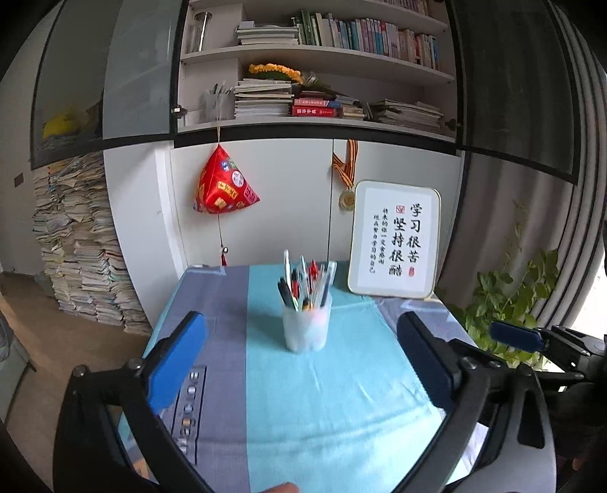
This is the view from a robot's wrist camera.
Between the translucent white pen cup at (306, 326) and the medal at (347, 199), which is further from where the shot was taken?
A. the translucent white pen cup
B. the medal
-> B. the medal
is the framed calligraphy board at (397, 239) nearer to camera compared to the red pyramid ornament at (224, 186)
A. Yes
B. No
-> A. Yes
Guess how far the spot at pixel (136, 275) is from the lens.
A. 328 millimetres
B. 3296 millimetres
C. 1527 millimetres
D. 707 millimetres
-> D. 707 millimetres
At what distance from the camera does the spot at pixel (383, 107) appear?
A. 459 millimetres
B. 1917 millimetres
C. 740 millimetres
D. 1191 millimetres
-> C. 740 millimetres
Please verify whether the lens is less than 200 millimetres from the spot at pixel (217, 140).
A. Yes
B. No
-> B. No
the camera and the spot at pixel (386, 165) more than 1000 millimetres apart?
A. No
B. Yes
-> A. No
